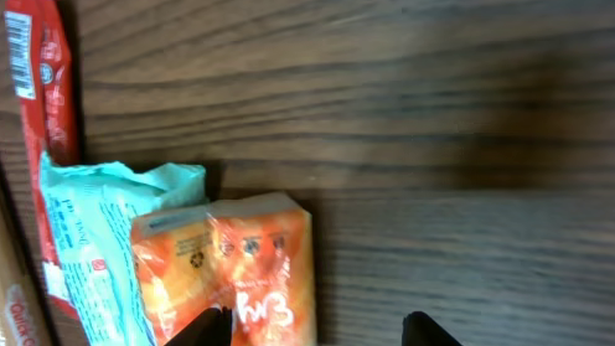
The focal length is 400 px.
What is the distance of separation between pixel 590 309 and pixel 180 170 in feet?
0.448

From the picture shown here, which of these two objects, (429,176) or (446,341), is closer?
(446,341)

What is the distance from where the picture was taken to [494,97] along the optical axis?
11.0 cm

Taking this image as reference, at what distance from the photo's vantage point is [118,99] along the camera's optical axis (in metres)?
0.164

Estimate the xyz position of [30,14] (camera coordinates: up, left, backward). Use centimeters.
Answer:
(6.1, 10.7, -15.9)

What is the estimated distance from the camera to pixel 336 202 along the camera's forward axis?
138 mm

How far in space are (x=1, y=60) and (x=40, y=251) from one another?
99 mm

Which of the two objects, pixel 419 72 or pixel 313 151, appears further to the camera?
pixel 313 151

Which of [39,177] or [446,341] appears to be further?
[39,177]

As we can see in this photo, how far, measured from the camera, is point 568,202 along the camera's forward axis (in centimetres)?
10.9

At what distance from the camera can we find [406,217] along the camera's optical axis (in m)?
0.130

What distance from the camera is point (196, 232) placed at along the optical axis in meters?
0.117

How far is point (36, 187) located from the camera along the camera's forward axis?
0.612 feet

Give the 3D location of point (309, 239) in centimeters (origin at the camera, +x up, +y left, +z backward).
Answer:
(-2.2, -0.1, -13.0)

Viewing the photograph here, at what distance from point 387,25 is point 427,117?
29 mm

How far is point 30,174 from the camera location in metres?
0.200

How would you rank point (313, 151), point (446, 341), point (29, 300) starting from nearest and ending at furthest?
1. point (446, 341)
2. point (313, 151)
3. point (29, 300)

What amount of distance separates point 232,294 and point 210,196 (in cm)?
4.9

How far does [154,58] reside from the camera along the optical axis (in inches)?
5.97

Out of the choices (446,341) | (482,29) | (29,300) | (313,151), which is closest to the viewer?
(446,341)

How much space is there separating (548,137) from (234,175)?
0.103 m

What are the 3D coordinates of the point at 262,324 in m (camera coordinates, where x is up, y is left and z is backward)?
(-0.049, 0.014, -0.128)

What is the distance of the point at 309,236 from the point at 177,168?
0.051m
